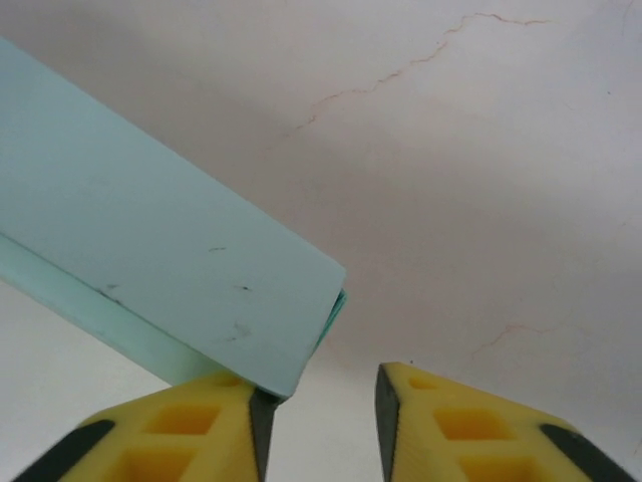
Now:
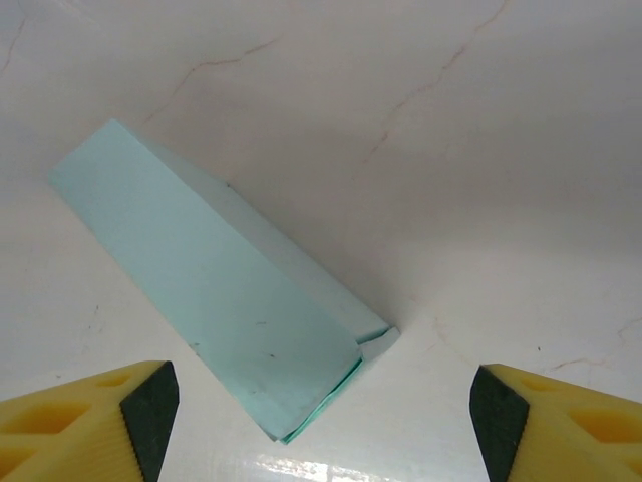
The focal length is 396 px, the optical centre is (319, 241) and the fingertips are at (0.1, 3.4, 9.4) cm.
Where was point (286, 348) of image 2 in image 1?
[264, 282]
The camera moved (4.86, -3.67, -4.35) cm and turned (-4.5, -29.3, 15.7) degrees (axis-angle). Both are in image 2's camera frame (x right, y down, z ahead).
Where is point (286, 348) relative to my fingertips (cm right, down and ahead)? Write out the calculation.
Match in image 1: (264, 282)
Lens distortion: small
Without the rotation = (264, 282) rotated by (4.5, 29.3, -15.7) degrees = (481, 237)
Parallax in x = 481 − 286 = 195 px
Pixels from centre = 481 − 319 = 162 px
Depth = (focal length × move right − pixels from centre × move ahead) ÷ parallax = (396 × 4.86 − 162 × (-4.35)) ÷ 195 = (1924.56 − (-704.7)) ÷ 195 = 2629.26 ÷ 195 = 13.5 cm
Right of the camera = (x − centre x) × depth ÷ focal length = (286 − 319) × 13.5 ÷ 396 = -1.1 cm
Down from the camera = (y − centre y) × depth ÷ focal length = (348 − 241) × 13.5 ÷ 396 = 3.6 cm
From the fingertips = (right, down, depth) − fingertips = (-1.1, 3.6, 13.5) − (0.1, 3.4, 9.4) = (-1.2, 0.2, 4.1) cm
Is that point where the fingertips would close? no
